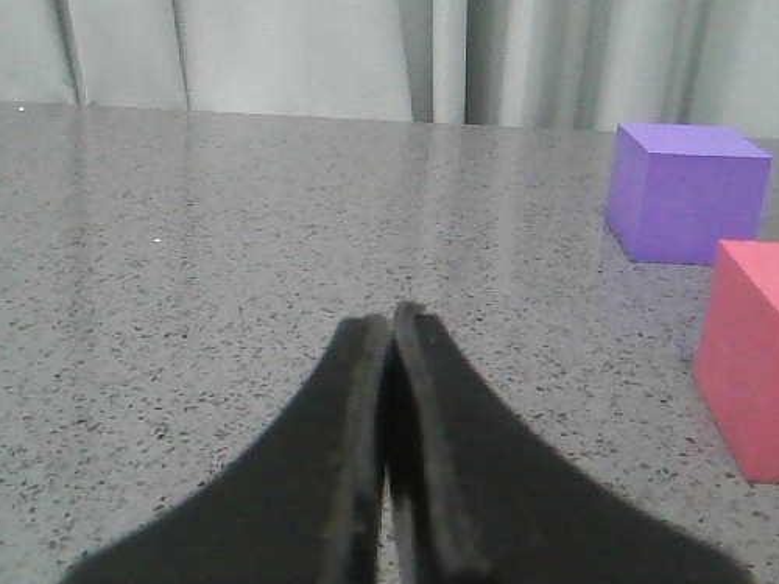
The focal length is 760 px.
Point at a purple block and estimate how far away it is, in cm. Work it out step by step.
Position in the image: (684, 190)
Endpoints: (610, 191), (765, 198)
Apparent span = √((765 - 610)² + (198 - 191)²) = 155 px
True span ≈ 8.0 cm
Depth = focal length × true span / apparent span = 760 × 8.0 / 155 = 39.2 cm
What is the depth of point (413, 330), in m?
0.106
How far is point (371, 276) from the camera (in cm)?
37.1
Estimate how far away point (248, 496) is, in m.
0.065
